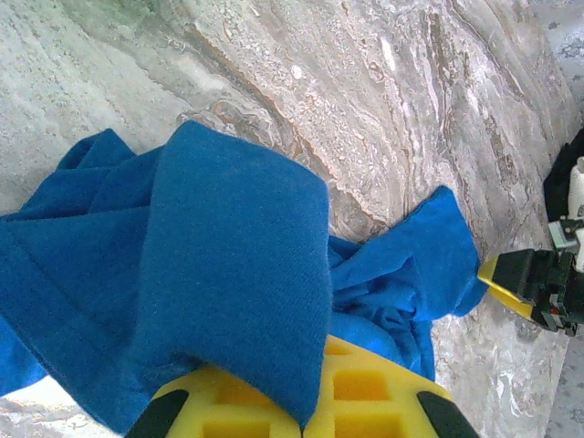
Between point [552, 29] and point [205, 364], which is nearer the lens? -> The nearer one is point [205, 364].
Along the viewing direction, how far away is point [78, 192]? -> Looks like 17.8 centimeters.
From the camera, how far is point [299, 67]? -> Roughly 29.1 centimeters.
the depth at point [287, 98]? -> Maybe 28.6 centimeters.
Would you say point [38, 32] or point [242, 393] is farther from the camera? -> It's point [38, 32].
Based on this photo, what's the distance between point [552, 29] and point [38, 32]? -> Around 63.5 centimeters, point to point.
